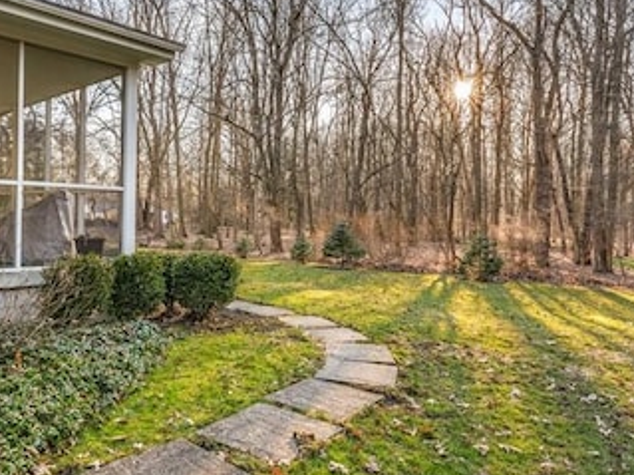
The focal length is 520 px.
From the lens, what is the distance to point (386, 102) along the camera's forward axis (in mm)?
19406

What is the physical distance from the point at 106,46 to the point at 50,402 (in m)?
3.95

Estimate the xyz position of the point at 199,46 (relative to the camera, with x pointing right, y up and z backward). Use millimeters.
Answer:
(-4376, 6965, -18091)

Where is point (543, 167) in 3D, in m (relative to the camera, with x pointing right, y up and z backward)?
(4.97, 1.60, -12.41)

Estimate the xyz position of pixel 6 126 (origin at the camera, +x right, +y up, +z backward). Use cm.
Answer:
(-578, 207, -878)

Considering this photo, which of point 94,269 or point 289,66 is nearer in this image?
point 94,269

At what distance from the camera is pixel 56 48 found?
528cm

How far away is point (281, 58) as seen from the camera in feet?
50.2

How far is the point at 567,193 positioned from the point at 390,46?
6939 millimetres

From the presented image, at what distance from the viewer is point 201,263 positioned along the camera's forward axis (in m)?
5.81

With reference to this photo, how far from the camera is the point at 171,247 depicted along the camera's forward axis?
15.7m

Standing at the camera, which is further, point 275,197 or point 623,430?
point 275,197

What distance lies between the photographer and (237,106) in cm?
1845

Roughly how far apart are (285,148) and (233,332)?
12.3m

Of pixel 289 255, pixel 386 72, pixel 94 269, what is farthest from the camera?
pixel 386 72

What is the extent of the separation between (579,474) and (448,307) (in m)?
4.88

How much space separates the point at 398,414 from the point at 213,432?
1.33 metres

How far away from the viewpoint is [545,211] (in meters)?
12.1

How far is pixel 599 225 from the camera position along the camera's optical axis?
12729 millimetres

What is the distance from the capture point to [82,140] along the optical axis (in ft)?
27.9

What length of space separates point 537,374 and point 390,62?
14725 mm

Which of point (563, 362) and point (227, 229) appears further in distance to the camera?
point (227, 229)

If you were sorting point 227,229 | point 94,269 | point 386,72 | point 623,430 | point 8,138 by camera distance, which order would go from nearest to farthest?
point 623,430
point 94,269
point 8,138
point 386,72
point 227,229
